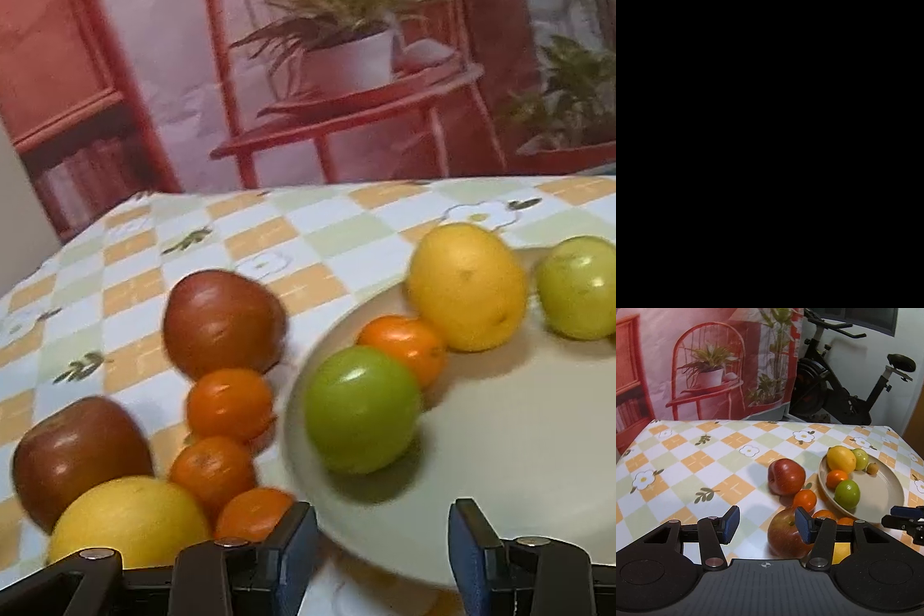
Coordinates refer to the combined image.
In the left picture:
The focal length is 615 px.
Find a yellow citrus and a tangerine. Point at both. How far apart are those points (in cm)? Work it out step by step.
Yellow citrus: pixel (466, 288), depth: about 25.7 cm
Tangerine: pixel (405, 349), depth: about 25.7 cm
Offset in the image plane: about 3.7 cm
Depth offset = 25.7 - 25.7 = 0.0 cm
Distance = sqrt(offset in the image plane^2 + depth offset^2) = sqrt(3.7^2 + 0.0^2) = 3.7 cm
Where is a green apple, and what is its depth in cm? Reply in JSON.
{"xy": [362, 408], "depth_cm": 22.3}
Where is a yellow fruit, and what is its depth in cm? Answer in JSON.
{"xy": [128, 523], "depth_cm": 19.1}
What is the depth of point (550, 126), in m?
1.03
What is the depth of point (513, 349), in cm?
28.3
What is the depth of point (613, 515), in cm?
20.1
